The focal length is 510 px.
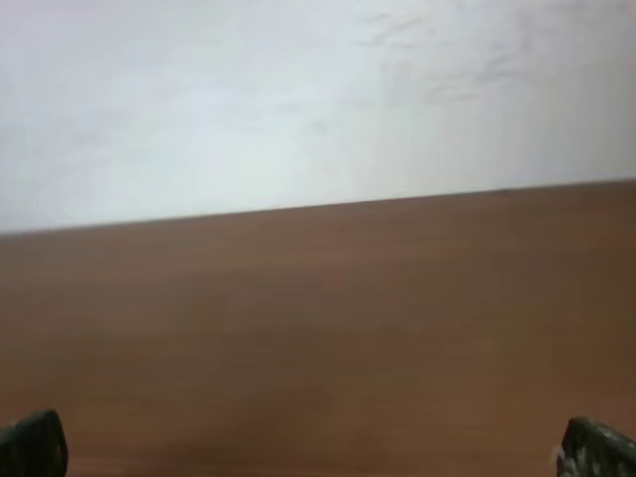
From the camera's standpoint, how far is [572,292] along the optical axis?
0.410 m

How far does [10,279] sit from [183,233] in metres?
0.204

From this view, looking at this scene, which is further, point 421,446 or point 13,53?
point 13,53

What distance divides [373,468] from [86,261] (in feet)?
1.465

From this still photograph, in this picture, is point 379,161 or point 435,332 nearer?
point 435,332

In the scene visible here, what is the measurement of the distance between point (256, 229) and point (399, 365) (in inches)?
11.48

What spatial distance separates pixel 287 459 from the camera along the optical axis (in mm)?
304

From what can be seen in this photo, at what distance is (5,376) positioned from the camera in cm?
41.8

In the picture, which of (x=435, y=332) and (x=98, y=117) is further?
(x=98, y=117)

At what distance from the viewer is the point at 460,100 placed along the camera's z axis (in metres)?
0.564

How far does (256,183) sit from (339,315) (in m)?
0.270

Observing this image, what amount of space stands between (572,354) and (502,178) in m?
0.296

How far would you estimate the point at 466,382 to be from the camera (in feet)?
1.110

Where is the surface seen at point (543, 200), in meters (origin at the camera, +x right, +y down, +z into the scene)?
(0.251, -0.042, 0.564)

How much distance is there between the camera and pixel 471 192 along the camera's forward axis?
60.9cm

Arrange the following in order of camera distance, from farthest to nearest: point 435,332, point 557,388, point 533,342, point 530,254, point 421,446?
point 530,254, point 435,332, point 533,342, point 557,388, point 421,446

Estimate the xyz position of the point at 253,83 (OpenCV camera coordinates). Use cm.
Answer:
(-7.4, -17.7, 58.5)

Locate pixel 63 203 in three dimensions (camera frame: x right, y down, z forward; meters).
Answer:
(-0.348, -0.048, 0.690)

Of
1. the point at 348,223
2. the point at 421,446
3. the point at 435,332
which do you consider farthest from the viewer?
the point at 348,223

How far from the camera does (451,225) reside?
1.780 feet

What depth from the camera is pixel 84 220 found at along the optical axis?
27.45 inches

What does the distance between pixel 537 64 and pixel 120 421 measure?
519 mm

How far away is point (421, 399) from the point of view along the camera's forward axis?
330mm
